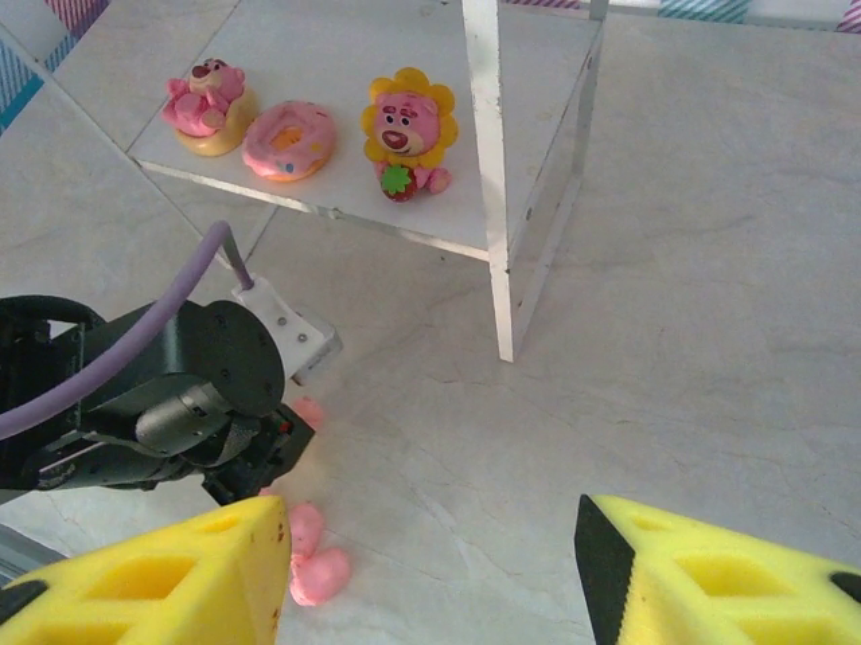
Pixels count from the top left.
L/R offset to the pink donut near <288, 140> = Left: 91 millimeters.
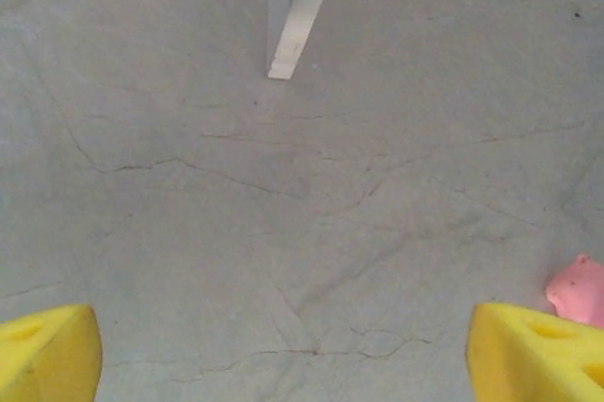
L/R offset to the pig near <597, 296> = Right: 138 millimeters.
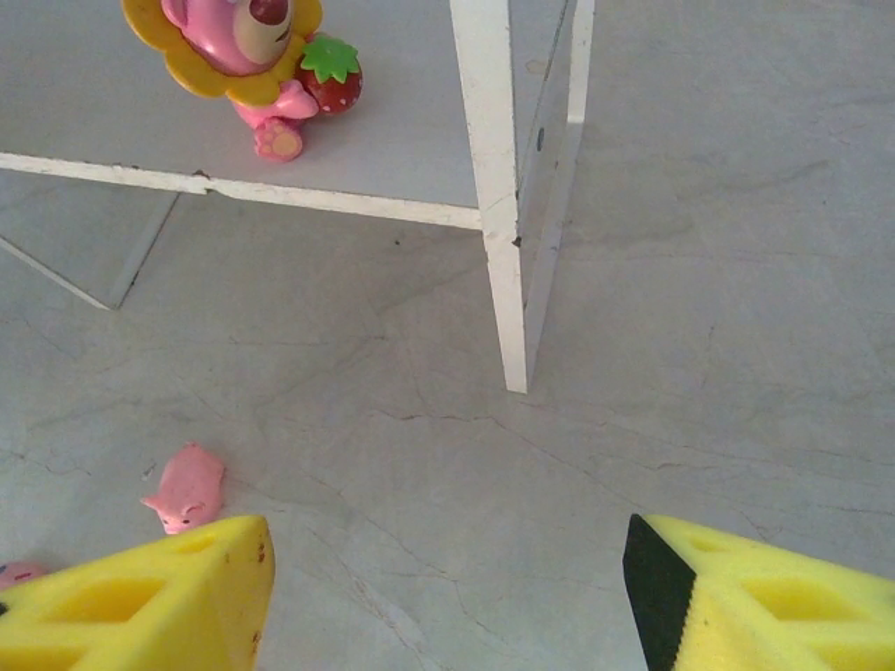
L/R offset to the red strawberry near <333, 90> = Left: 35 millimeters.
